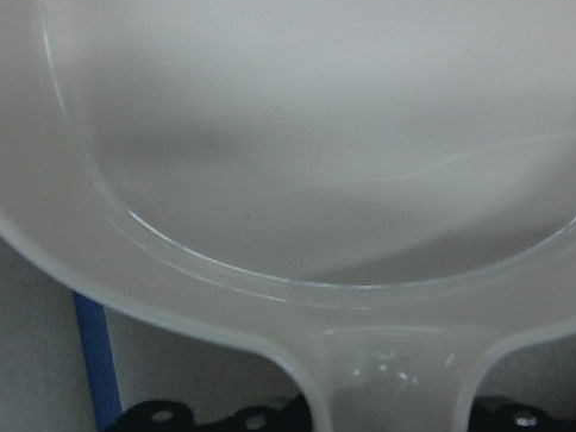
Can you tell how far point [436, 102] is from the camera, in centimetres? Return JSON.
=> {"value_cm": 16.3}
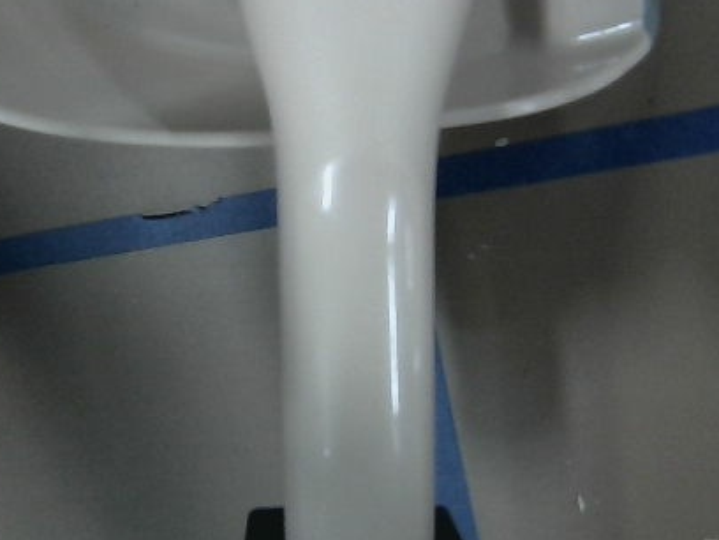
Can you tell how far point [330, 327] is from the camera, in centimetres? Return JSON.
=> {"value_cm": 11.5}
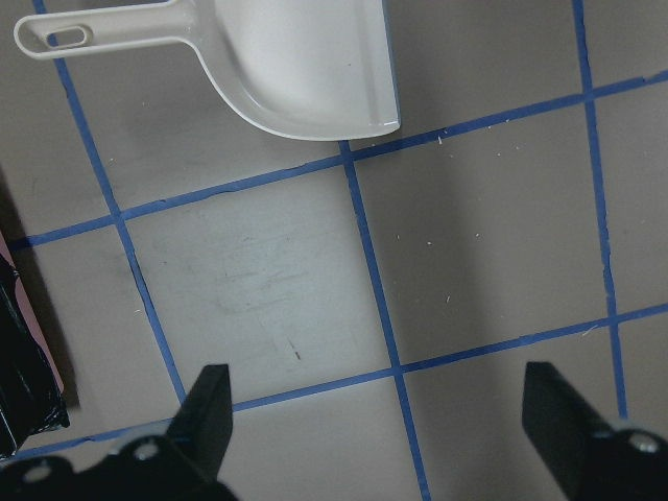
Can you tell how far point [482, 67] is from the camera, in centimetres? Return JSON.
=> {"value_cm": 47.1}
